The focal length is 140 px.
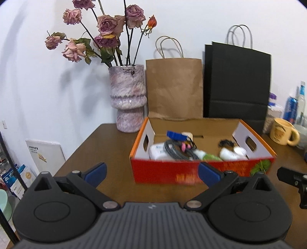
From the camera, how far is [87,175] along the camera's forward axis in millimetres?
99

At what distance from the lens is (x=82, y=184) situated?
0.075m

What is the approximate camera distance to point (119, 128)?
0.532 metres

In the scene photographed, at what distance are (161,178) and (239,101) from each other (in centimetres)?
37.8

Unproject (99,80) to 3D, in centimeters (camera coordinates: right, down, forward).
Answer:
(-23.0, -20.8, 56.6)

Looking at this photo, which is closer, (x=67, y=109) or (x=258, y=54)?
(x=258, y=54)

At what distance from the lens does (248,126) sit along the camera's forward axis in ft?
1.221

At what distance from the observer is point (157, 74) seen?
1.608 ft

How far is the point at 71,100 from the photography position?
0.618 meters

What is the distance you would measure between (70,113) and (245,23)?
93.4 cm

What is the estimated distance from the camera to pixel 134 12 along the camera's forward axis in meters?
0.285

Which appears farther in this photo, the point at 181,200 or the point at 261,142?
the point at 261,142

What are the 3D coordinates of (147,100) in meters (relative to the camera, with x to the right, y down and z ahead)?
(-0.020, -0.110, 0.564)

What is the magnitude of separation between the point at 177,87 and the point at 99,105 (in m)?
0.354

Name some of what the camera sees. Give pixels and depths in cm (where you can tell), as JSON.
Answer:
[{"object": "brown paper bag", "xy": [173, 88], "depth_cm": 48.6}, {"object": "black paper bag", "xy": [237, 82], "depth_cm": 40.5}, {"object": "brown wooden counter", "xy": [107, 141], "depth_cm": 46.4}, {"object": "coiled grey cable", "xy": [172, 150]}, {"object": "blue plastic block", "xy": [176, 135], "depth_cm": 35.7}]

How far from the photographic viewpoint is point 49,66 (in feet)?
1.800

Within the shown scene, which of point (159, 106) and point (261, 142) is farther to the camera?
point (159, 106)

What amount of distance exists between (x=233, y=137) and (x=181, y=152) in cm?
23.2
